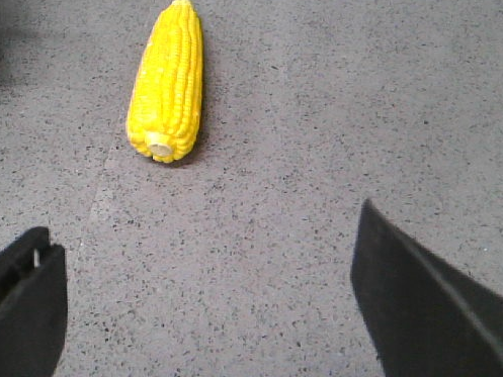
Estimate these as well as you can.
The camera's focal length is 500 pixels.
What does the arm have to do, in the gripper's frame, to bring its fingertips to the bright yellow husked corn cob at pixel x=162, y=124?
2.7 centimeters to the left, 4.8 centimeters down and 21.6 centimeters forward.
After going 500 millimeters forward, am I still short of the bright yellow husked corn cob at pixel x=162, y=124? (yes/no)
No.
